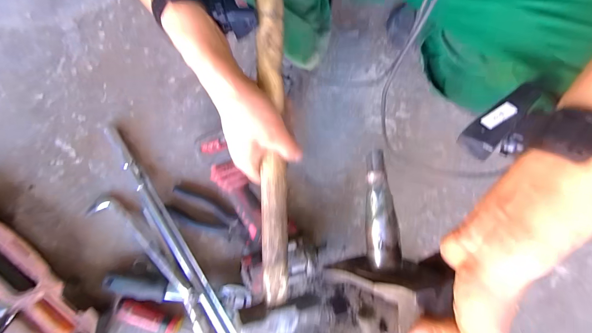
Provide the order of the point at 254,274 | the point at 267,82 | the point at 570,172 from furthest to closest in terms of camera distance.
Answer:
the point at 254,274
the point at 267,82
the point at 570,172

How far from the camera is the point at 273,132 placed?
280 millimetres

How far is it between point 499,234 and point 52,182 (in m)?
0.67

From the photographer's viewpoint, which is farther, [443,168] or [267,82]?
[443,168]

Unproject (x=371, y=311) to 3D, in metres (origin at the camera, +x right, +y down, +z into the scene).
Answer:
(0.087, 0.169, 0.316)

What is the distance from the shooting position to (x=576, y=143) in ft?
0.60

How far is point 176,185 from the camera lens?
0.49 m

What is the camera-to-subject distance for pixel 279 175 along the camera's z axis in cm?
31.7

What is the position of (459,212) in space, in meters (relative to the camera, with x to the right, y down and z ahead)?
(0.293, 0.082, 0.488)

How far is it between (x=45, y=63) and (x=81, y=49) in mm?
72

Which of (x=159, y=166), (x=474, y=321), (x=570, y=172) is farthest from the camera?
(x=159, y=166)

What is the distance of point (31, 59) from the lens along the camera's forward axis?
53.9cm

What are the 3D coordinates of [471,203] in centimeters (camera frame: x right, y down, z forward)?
(31.4, 6.6, 48.9)

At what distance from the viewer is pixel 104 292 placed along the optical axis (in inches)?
17.02

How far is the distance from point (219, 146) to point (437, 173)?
392mm

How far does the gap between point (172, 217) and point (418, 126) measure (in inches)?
18.81

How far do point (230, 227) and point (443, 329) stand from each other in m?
0.34

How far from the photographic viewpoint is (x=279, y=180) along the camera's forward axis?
0.32m

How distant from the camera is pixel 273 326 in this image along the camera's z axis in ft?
1.03

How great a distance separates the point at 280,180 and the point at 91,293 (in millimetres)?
381

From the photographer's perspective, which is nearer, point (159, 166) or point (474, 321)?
point (474, 321)

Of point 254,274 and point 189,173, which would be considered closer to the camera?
point 254,274

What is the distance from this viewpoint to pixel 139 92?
530 millimetres
